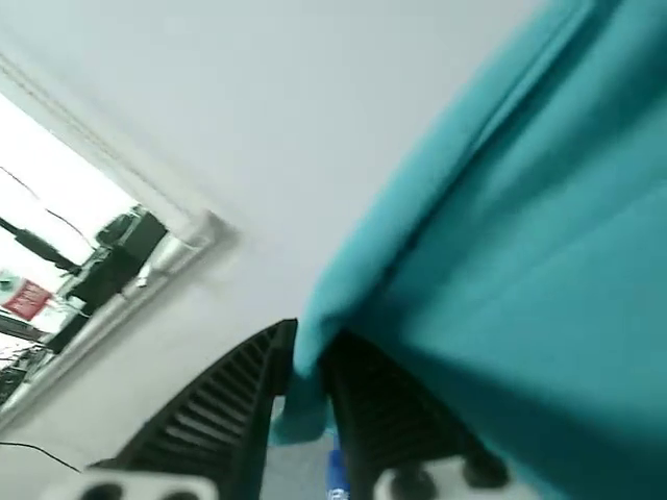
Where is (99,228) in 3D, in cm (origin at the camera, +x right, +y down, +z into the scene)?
(-41.6, -4.0, 84.5)

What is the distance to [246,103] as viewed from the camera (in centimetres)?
53.3

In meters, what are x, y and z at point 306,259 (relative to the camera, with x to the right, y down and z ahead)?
(-0.037, 0.013, 0.694)

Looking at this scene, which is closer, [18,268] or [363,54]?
[363,54]

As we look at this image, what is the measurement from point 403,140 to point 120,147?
33.5 centimetres

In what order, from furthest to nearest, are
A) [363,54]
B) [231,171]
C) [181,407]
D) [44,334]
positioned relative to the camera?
[44,334] → [231,171] → [363,54] → [181,407]

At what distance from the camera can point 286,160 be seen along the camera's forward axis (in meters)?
0.579

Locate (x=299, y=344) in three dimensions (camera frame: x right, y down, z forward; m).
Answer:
(-0.009, 0.025, 0.124)

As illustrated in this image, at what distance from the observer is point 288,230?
65.7 cm

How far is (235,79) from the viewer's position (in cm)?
51.7

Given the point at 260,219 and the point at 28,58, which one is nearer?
the point at 28,58

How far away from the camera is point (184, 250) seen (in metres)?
0.703

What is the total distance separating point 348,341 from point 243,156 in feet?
1.582

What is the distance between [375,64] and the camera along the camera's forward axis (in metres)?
0.503

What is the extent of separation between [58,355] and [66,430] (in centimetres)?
23.4

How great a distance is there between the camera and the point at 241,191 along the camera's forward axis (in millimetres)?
609

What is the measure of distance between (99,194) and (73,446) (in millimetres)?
643

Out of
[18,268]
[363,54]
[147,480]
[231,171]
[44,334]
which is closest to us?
[147,480]

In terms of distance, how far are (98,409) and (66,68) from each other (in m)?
0.739

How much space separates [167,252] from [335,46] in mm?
404

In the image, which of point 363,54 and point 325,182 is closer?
point 363,54

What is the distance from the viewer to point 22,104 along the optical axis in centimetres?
52.2

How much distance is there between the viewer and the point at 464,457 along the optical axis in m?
0.081
